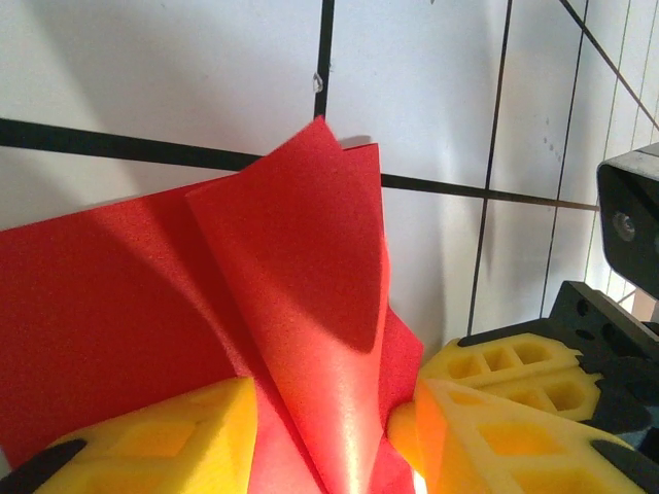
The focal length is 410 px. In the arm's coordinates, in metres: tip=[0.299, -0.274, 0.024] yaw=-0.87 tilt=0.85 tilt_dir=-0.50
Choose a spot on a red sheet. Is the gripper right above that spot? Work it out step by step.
Red sheet: at (122, 316)
Where the gripper would land: (307, 384)
Error right in the image ≈ -0.038 m
Error up in the image ≈ 0.025 m
Image right, in the arm's axes = (cos(yaw), sin(yaw)) = (cos(-0.87), sin(-0.87)) = (0.645, -0.764)
Image up, in the arm's axes = (-sin(yaw), cos(yaw)) = (0.764, 0.645)
Move = error right · image right + error up · image up = -0.038 · (0.645, -0.764) + 0.025 · (0.764, 0.645) = (-0.005, 0.045) m
Goal = tip + move = (0.299, -0.274) + (-0.005, 0.045) = (0.294, -0.229) m
Distance to move = √((-0.005)² + 0.045²) = 0.045 m
Lined up (within 0.02 m)? 0.045 ≥ 0.02, so no
